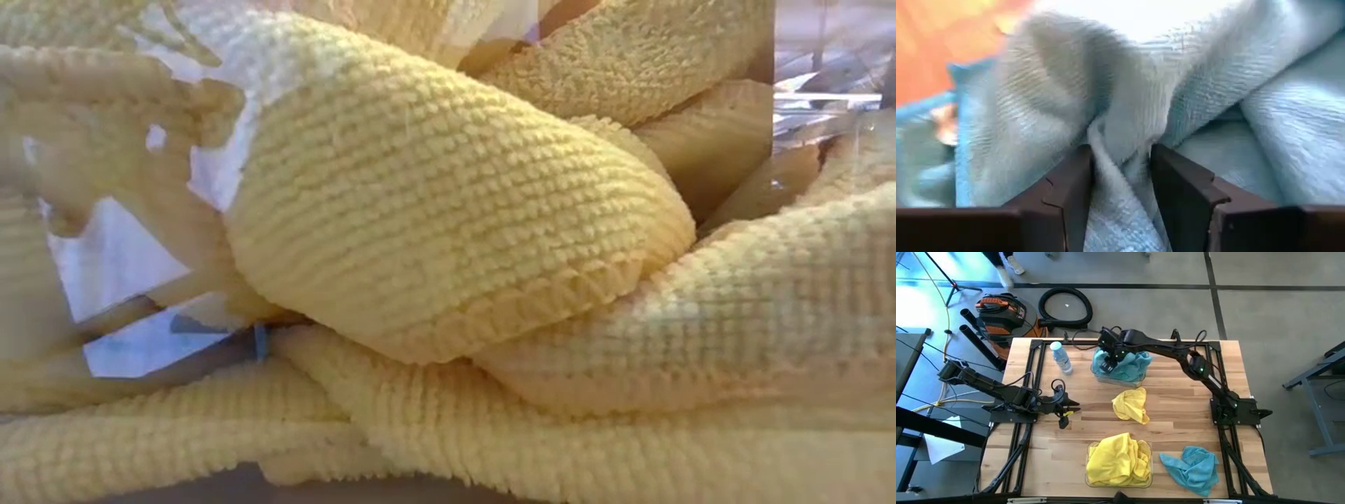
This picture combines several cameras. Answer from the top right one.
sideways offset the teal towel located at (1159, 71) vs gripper 11 millimeters to the right.
